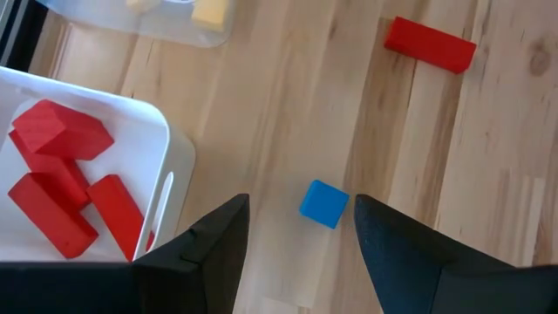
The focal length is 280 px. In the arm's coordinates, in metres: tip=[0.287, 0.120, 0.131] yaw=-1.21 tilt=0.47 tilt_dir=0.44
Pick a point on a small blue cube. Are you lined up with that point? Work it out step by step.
Small blue cube: pixel (324, 203)
Spot straight below the gripper: (300, 201)
Error right in the picture ~ 0.019 m
Error up in the picture ~ -0.002 m
Picture right, in the arm's axes = (cos(yaw), sin(yaw)) = (cos(-1.21), sin(-1.21)) = (0.353, -0.936)
Picture up, in the arm's axes = (-sin(yaw), cos(yaw)) = (0.936, 0.353)
Move = error right * picture right + error up * picture up = 0.019 * (0.353, -0.936) + (-0.002) * (0.936, 0.353) = (0.005, -0.018) m
Target = tip + move = (0.287, 0.120) + (0.005, -0.018) = (0.292, 0.102) m
Distance to move = sqrt(0.005**2 + (-0.018)**2) = 0.019 m
Lined up (within 0.02 m)? 0.019 < 0.02, so yes
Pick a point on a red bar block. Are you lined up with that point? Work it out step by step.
Red bar block: pixel (63, 133)
Spot straight below the gripper: (300, 201)
Error right in the picture ~ -0.175 m
Error up in the picture ~ 0.050 m
Picture right, in the arm's axes = (cos(yaw), sin(yaw)) = (cos(-1.21), sin(-1.21)) = (0.353, -0.936)
Picture up, in the arm's axes = (-sin(yaw), cos(yaw)) = (0.936, 0.353)
Move = error right * picture right + error up * picture up = -0.175 * (0.353, -0.936) + 0.050 * (0.936, 0.353) = (-0.015, 0.181) m
Target = tip + move = (0.287, 0.120) + (-0.015, 0.181) = (0.272, 0.301) m
Distance to move = sqrt((-0.015)**2 + 0.181**2) = 0.182 m
Lined up (within 0.02 m)? 0.182 >= 0.02, so no
